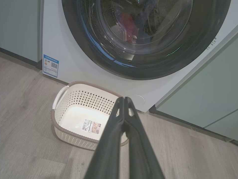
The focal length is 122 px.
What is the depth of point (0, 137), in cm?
39.4
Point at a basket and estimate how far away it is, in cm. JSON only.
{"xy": [68, 99], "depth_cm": 52.6}
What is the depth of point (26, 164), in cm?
38.1
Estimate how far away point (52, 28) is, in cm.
44.1
